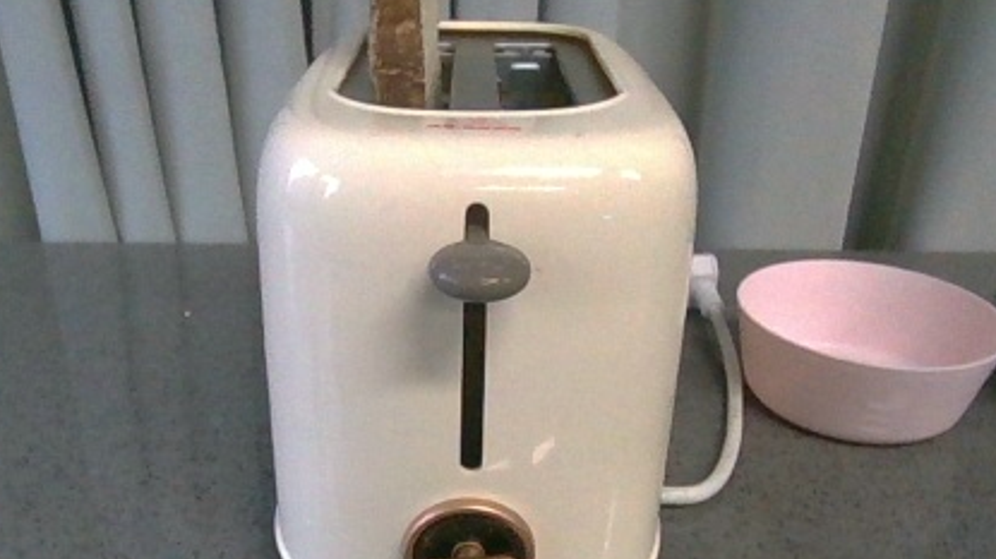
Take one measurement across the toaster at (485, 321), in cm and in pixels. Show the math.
True span ~ 12.0 cm
Opposite edges: (265, 321), (682, 321)
Apparent span = 682 - 265 = 417 px
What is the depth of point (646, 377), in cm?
27.4
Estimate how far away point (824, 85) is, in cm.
57.6
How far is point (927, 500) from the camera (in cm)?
38.5
